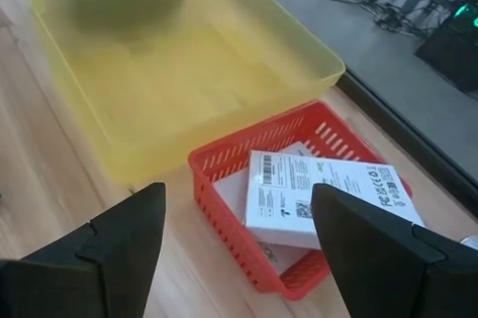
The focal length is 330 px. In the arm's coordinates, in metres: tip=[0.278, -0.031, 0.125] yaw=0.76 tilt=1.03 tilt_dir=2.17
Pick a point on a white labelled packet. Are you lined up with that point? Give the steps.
White labelled packet: pixel (284, 194)
Going straight down, the gripper lands at: (166, 292)
Error right in the picture ≈ 0.071 m
Error up in the picture ≈ 0.057 m
Picture right, in the arm's axes = (cos(yaw), sin(yaw)) = (cos(0.76), sin(0.76)) = (0.725, 0.689)
Picture up, in the arm's axes = (-sin(yaw), cos(yaw)) = (-0.689, 0.725)
Move = error right · picture right + error up · picture up = 0.071 · (0.725, 0.689) + 0.057 · (-0.689, 0.725) = (0.012, 0.090) m
Target = tip + move = (0.278, -0.031) + (0.012, 0.090) = (0.290, 0.059) m
Length of the move = √(0.012² + 0.090²) = 0.091 m
Lined up (within 0.02 m)? 0.091 ≥ 0.02, so no
